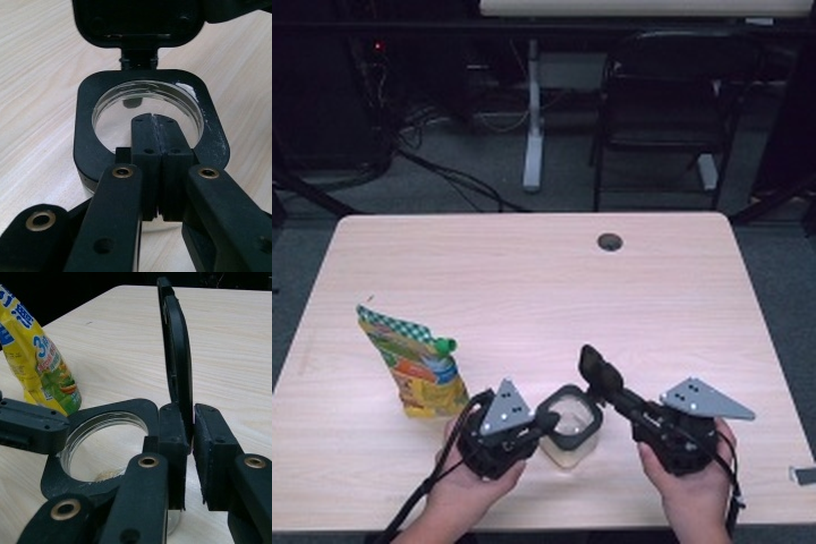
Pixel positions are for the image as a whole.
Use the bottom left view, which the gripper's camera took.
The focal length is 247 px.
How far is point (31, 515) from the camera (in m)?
0.22
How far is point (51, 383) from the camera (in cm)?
28.1
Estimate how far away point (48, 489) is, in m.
0.13
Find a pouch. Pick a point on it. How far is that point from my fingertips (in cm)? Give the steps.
Where the fingertips would meet: at (185, 422), depth ≈ 11.2 cm
Pouch: at (28, 344), depth ≈ 24.5 cm
Ahead = object depth − fingertip depth = 24.5 − 11.2 = 13.3 cm
Right of the fingertips ≈ -14.6 cm
Down from the fingertips ≈ -6.9 cm
Straight-line distance = √(ahead² + right² + down²) = √(13.3² + (-14.6)² + (-6.9)²) = 20.9 cm
